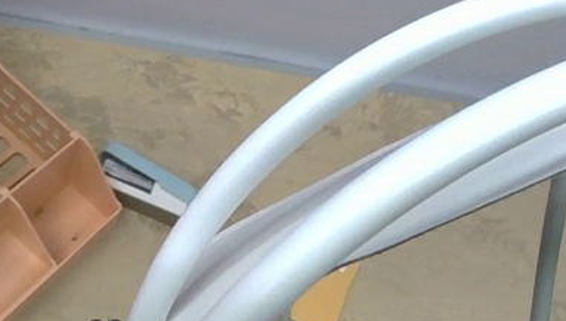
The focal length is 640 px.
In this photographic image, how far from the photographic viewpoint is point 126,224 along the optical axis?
0.599 m

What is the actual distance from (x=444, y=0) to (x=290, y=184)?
0.841 ft

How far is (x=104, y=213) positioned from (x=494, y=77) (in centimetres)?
52.8

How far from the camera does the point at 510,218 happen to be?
800mm

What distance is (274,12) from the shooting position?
720 millimetres

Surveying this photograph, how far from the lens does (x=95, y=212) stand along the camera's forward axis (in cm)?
58.8

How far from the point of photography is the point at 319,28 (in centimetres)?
75.0

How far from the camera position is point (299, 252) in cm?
7.9

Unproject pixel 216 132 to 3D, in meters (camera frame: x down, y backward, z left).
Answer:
(-0.030, -0.694, 0.075)

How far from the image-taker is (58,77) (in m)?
0.649

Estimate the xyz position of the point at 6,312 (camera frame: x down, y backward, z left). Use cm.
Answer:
(12.1, -47.4, 22.2)

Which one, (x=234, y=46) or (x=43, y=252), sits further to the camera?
(x=234, y=46)

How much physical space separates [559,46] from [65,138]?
58.7cm

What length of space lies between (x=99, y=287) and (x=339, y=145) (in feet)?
1.074

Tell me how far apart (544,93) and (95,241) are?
0.524 m

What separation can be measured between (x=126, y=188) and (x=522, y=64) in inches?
20.37

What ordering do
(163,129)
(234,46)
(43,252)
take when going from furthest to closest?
(234,46), (163,129), (43,252)

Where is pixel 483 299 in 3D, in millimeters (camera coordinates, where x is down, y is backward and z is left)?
(153, -725, -215)

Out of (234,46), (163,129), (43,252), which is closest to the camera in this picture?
(43,252)

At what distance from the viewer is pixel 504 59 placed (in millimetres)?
831

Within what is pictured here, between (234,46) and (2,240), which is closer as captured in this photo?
(2,240)

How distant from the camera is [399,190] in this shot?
7.7cm
